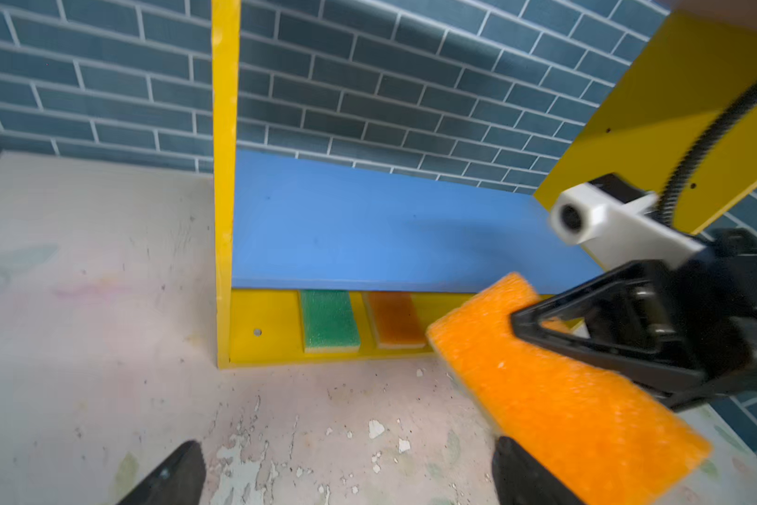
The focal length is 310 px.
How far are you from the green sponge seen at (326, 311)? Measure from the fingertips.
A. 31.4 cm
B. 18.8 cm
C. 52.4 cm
A
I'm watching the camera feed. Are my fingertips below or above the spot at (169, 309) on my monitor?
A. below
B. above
A
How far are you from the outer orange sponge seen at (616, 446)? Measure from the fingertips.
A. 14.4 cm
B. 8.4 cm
A
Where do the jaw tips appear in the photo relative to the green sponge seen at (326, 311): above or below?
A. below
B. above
A
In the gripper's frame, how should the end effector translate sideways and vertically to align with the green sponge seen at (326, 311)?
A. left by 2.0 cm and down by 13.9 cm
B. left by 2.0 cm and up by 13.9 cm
A
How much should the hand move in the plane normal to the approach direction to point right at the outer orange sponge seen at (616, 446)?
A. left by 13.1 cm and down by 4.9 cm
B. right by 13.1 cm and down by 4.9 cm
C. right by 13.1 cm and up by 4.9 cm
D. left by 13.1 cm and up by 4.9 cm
B
